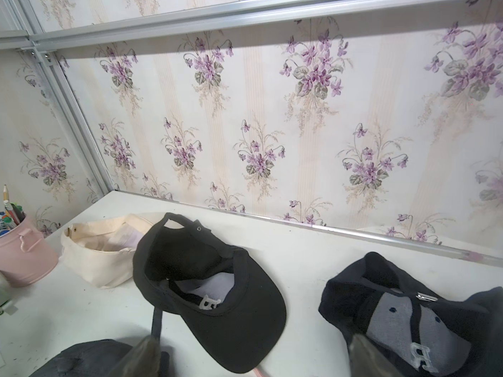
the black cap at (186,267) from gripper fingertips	36 cm
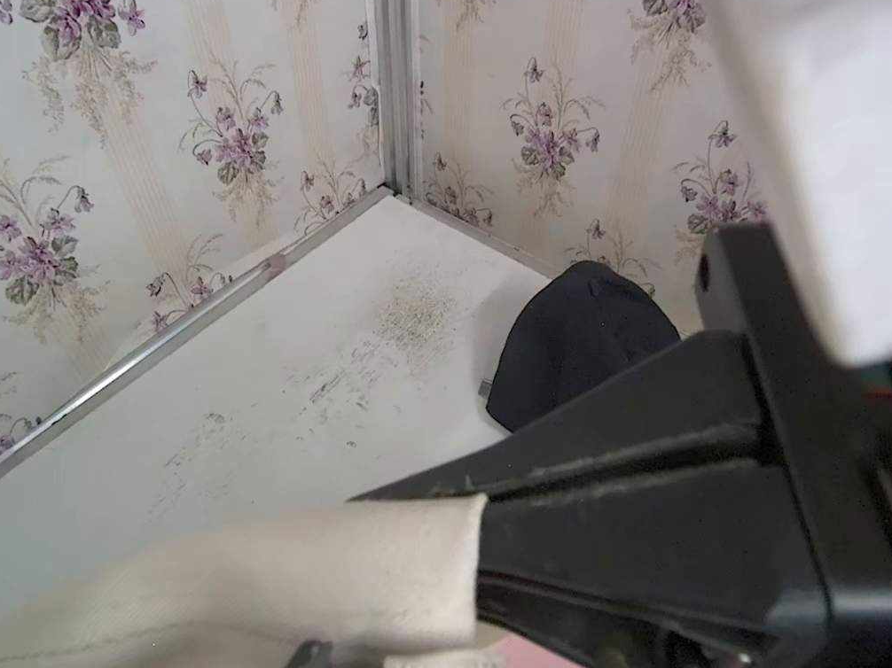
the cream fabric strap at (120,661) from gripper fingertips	6 cm
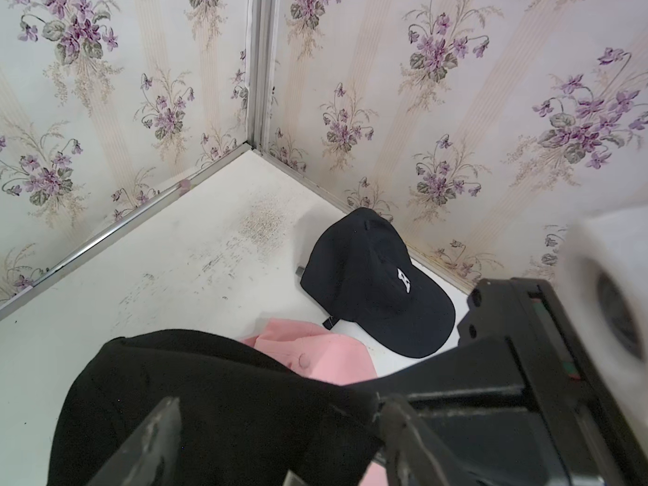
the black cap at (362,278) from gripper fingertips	40 cm
